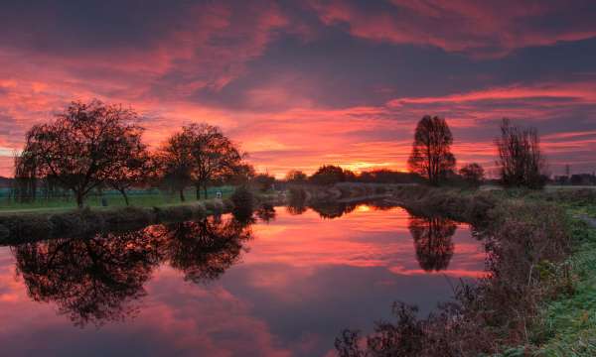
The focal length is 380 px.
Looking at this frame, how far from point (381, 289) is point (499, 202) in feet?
64.6

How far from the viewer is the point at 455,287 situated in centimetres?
1201

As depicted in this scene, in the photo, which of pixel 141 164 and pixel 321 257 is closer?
pixel 321 257

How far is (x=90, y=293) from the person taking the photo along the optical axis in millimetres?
13203

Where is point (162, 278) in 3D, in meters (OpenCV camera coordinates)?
(-5.35, 3.94, 14.95)

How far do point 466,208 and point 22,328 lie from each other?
33022 mm

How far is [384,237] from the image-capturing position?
23.2 m

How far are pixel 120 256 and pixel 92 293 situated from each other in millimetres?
5944

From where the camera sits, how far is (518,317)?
258 inches

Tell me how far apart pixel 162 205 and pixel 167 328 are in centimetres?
3051

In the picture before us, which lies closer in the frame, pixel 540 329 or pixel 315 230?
pixel 540 329

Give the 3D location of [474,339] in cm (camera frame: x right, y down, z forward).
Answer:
(291, 266, 625)

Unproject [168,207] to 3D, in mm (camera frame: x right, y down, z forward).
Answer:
(-12820, 2898, 37469)

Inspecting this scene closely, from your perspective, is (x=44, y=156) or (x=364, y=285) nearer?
(x=364, y=285)

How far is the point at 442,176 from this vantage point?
56688 mm

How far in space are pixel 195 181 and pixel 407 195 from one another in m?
35.7

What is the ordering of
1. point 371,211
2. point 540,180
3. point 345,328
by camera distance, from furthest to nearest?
point 371,211 → point 540,180 → point 345,328

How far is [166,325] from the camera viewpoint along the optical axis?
386 inches

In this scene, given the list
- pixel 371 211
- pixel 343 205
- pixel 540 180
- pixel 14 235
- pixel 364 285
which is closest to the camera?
pixel 364 285

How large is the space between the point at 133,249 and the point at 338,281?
12473 mm

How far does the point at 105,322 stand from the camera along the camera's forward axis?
10.2m

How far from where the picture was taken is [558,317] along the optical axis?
650cm

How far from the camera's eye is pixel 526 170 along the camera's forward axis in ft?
122
